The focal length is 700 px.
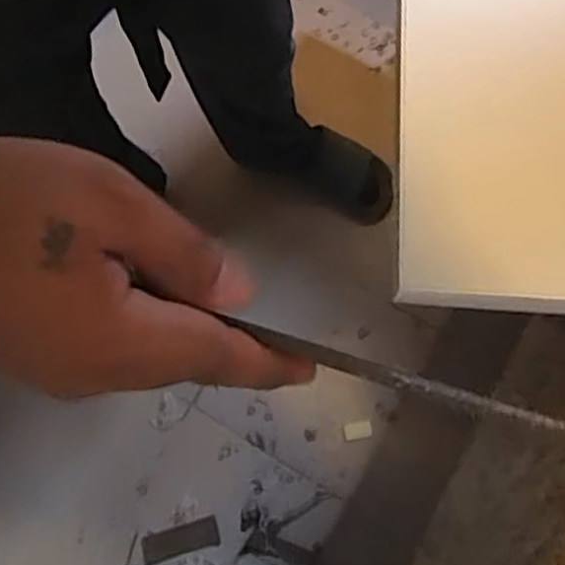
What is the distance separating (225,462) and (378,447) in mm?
236

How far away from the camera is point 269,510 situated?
1.106 metres

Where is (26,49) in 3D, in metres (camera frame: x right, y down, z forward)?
(-0.227, -0.206, 0.587)

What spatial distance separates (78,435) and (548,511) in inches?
37.19

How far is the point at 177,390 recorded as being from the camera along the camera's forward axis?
114.1 cm

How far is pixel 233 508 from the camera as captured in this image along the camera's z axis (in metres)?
1.106

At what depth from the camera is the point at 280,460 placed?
44.39 inches

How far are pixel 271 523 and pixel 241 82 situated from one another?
0.669m

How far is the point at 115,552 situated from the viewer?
3.588 feet

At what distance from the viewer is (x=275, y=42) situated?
2.467 feet

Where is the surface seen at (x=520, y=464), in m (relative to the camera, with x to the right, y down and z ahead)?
(0.119, 0.090, 0.375)

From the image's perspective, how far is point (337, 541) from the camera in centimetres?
108.0

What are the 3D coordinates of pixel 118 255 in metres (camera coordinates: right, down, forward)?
(-0.051, -0.009, 0.214)

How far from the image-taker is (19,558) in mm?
1089

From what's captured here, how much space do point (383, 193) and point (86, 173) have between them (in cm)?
98.9

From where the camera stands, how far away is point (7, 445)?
3.719ft
